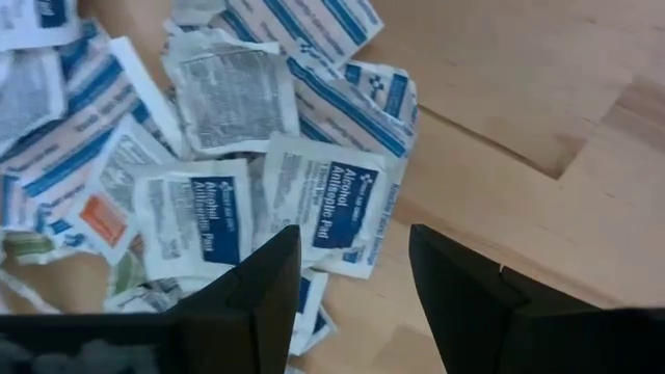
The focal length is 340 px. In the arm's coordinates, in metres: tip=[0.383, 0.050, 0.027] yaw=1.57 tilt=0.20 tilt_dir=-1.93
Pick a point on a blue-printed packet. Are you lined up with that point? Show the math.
Blue-printed packet: at (331, 208)
Where the gripper would land: (373, 212)
Gap right in the picture ~ -0.016 m
Gap up in the picture ~ 0.001 m
Picture right, in the arm's axes = (cos(yaw), sin(yaw)) = (cos(1.57), sin(1.57)) = (0.001, 1.000)
Picture up, in the arm's axes = (-sin(yaw), cos(yaw)) = (-1.000, 0.001)
Move = gap right * picture right + gap up * picture up = -0.016 * (0.001, 1.000) + 0.001 * (-1.000, 0.001) = (-0.001, -0.016) m
Target = tip + move = (0.383, 0.050) + (-0.001, -0.016) = (0.382, 0.034) m
Length of the move = sqrt((-0.001)**2 + (-0.016)**2) = 0.016 m
Lined up (within 0.02 m)? 0.016 < 0.02, so yes
